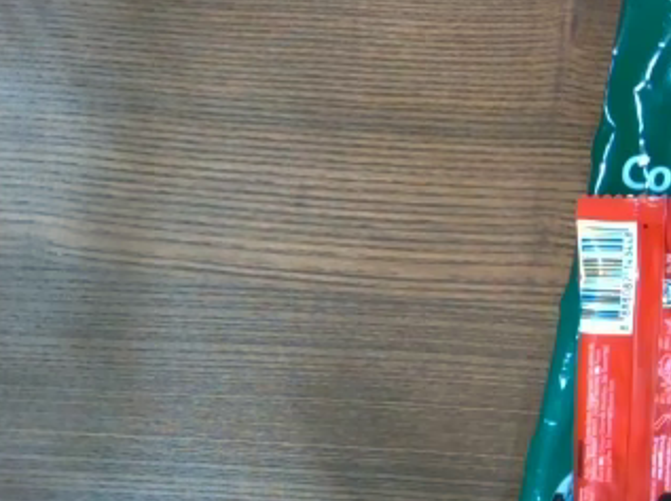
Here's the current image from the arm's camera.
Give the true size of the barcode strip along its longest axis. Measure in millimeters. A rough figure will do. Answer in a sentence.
Taking its longest dimension, the barcode strip measures about 31 millimetres.
